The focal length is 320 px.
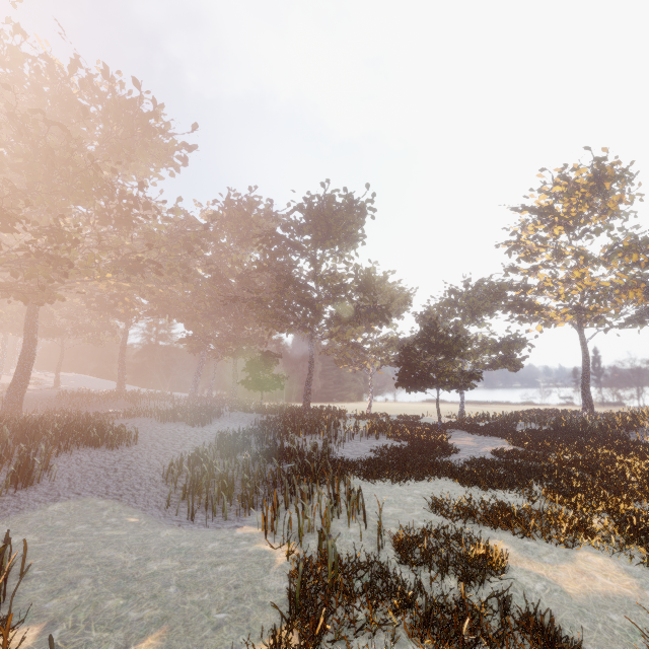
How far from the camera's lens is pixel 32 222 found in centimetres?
2123

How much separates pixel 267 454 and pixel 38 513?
31.5ft

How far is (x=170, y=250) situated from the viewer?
116ft

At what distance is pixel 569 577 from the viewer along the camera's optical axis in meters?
7.44

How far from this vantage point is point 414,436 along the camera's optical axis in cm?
2381

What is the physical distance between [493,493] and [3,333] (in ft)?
212

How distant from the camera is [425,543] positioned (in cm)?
827

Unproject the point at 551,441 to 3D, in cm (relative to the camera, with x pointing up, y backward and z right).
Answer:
(-814, -2255, 1575)

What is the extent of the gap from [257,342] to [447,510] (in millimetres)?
50153

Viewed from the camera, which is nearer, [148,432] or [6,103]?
[6,103]

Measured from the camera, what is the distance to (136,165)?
36375 mm

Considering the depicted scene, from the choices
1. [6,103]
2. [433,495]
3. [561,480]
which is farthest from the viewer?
[6,103]

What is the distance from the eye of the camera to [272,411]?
44.6 meters

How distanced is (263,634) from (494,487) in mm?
11352

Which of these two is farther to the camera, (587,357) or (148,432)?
(587,357)

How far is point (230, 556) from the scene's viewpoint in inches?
328

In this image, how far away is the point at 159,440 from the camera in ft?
76.6

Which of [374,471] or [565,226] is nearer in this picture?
[374,471]

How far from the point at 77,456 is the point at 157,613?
15.5m

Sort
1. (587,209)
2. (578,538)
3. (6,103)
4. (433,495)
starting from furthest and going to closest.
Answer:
(587,209), (6,103), (433,495), (578,538)

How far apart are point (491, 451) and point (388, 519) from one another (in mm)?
12207

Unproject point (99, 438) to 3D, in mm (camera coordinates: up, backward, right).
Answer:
(-6823, -19406, -13433)

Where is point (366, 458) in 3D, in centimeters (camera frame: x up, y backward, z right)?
(-715, -1727, 224)
